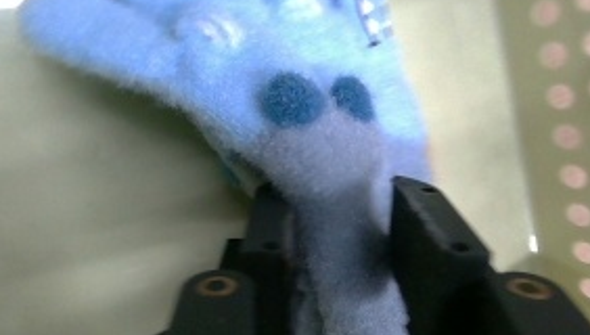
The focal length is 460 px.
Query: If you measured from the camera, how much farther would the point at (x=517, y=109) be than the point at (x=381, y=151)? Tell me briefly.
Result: The point at (x=517, y=109) is farther by 7.4 centimetres.
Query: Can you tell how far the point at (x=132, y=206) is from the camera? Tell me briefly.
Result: I'd say 12.2 centimetres.
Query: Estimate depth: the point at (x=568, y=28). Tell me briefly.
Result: Estimated at 15.3 centimetres.
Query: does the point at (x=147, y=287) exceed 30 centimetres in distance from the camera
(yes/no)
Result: no
